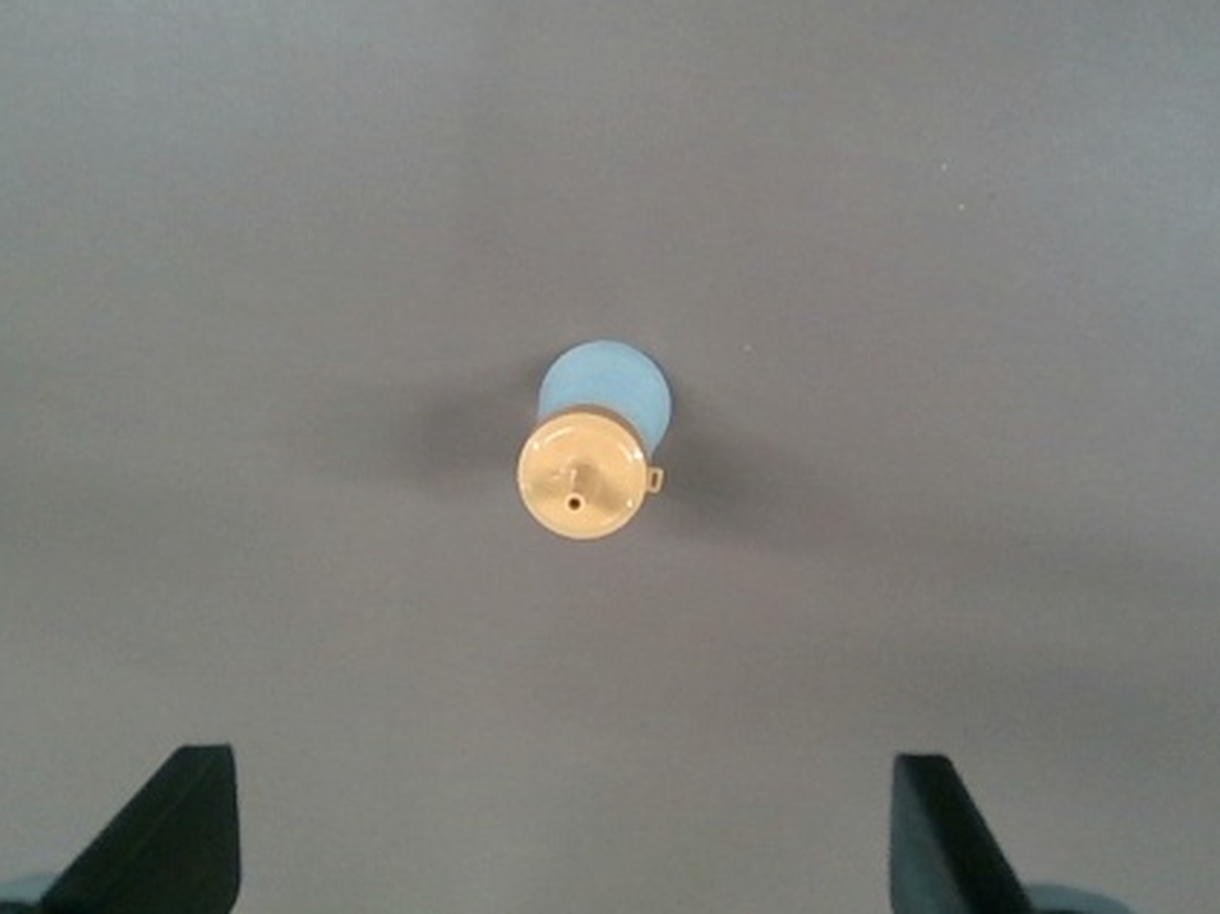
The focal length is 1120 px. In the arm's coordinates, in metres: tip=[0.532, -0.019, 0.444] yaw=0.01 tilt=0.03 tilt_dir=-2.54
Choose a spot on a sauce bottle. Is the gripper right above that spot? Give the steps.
Sauce bottle: pixel (589, 448)
Where the gripper would land: (642, 379)
Gap right in the picture ≈ -0.018 m
Gap up in the picture ≈ -0.010 m
Picture right, in the arm's axes = (cos(yaw), sin(yaw)) = (cos(0.01), sin(0.01)) = (1.000, 0.010)
Picture up, in the arm's axes = (-sin(yaw), cos(yaw)) = (-0.010, 1.000)
Move = gap right × picture right + gap up × picture up = -0.018 × (1.000, 0.010) + (-0.010) × (-0.010, 1.000) = (-0.018, -0.010) m
Goal = tip + move = (0.532, -0.019) + (-0.018, -0.010) = (0.514, -0.029) m
Length of the move = √((-0.018)² + (-0.010)²) = 0.021 m
Lined up (within 0.02 m)? 0.021 ≥ 0.02, so no
